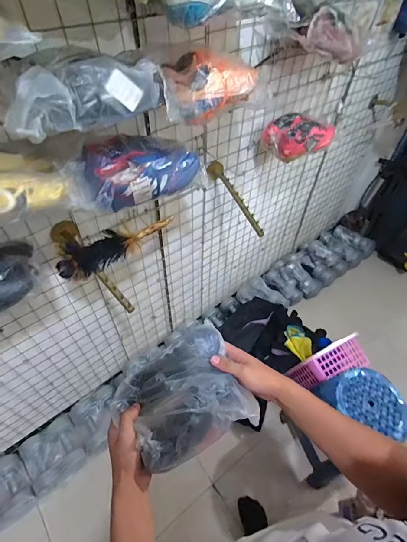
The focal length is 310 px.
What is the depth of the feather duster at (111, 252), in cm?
78.3
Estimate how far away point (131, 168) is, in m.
0.618
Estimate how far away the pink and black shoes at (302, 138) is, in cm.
102.7
